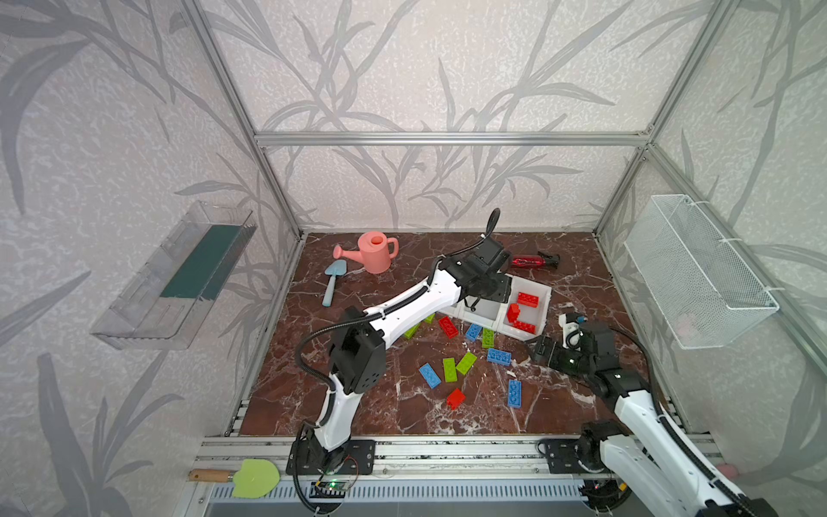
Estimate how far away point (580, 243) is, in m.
1.204
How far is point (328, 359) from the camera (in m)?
0.911
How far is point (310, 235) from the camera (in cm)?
122.4
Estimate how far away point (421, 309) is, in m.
0.547
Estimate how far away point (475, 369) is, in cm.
89.3
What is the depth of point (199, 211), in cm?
77.2
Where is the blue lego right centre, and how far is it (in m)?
(493, 356), 0.899 m
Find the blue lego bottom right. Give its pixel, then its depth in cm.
(515, 388), 83.6 cm
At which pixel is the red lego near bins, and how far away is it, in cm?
(446, 324), 95.7 cm
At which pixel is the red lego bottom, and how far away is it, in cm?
(456, 397), 82.1 cm
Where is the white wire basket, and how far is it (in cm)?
(706, 292), 64.2 cm
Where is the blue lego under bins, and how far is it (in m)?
(472, 332), 0.942 m
